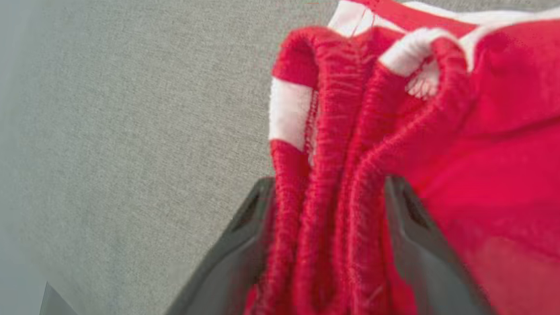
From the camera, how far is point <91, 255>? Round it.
26 cm
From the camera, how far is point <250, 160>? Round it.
18 cm
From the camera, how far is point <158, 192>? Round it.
22 cm
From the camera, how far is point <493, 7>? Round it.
13 cm
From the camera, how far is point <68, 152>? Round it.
29 cm
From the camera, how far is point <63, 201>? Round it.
29 cm
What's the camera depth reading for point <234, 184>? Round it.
18 cm
